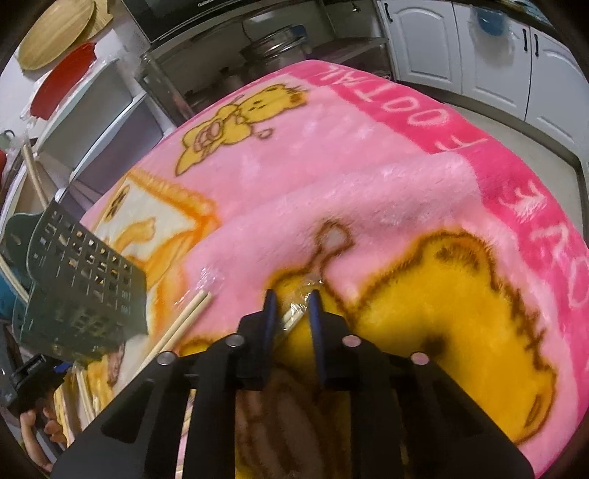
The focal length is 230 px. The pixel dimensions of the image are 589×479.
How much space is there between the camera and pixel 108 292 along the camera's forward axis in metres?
0.130

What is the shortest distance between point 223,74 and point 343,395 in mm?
1031

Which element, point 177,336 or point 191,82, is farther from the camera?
point 191,82

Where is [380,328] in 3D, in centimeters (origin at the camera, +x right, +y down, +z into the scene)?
(4.2, 4.1, 9.7)

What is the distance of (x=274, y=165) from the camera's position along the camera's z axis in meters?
0.189

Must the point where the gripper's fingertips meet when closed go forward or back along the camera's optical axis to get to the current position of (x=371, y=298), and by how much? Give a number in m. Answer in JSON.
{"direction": "back", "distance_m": 0.023}

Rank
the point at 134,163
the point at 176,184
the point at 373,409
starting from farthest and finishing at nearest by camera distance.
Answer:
the point at 134,163
the point at 176,184
the point at 373,409

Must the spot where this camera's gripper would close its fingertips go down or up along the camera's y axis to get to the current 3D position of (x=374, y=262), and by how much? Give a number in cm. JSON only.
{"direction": "up", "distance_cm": 2.6}

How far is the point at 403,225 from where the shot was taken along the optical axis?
0.116 meters

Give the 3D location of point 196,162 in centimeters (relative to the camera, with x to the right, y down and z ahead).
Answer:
(-12.2, -10.1, 25.7)

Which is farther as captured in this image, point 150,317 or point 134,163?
point 134,163

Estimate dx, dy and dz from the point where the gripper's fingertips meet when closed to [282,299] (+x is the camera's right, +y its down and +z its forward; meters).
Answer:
(-0.007, -0.005, -0.005)

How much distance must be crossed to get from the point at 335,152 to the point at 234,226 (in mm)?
98

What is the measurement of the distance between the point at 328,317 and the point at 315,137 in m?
0.161

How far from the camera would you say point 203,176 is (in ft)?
0.751

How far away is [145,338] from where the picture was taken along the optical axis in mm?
147

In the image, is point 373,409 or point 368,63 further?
point 368,63

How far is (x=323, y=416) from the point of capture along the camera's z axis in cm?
8.4

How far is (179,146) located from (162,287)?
0.277 metres

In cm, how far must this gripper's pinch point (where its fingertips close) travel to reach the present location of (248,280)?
3.2

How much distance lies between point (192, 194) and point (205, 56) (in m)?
0.936

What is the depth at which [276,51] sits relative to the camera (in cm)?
56.8

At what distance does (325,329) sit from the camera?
8.4 cm

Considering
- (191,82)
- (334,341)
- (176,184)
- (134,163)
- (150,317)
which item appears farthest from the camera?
(191,82)

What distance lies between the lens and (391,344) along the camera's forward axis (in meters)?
0.091

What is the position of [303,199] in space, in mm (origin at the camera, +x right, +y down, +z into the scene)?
(7, -26, 135)

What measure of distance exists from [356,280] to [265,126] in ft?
0.677
